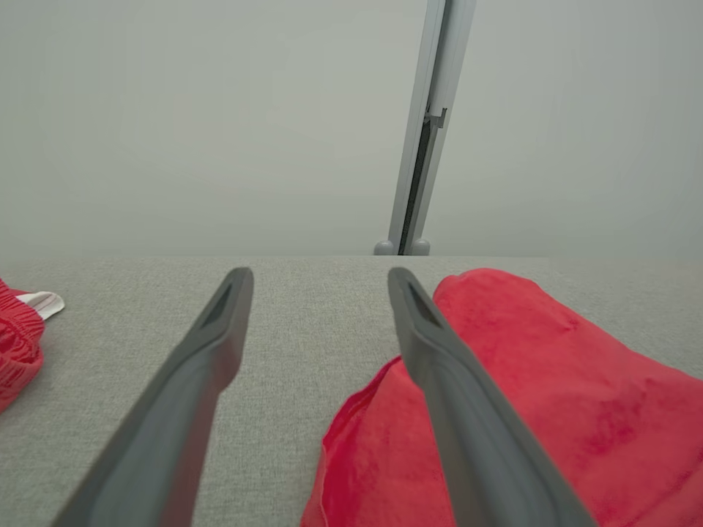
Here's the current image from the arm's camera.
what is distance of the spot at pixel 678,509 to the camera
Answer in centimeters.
17.0 cm.
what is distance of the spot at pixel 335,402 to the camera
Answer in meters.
0.224 m.
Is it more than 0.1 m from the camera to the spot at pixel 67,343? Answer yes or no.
Yes.
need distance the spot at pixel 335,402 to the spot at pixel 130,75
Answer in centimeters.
56.8 cm.
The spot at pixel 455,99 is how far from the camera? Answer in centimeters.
63.6 cm.
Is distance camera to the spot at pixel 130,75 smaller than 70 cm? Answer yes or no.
Yes.
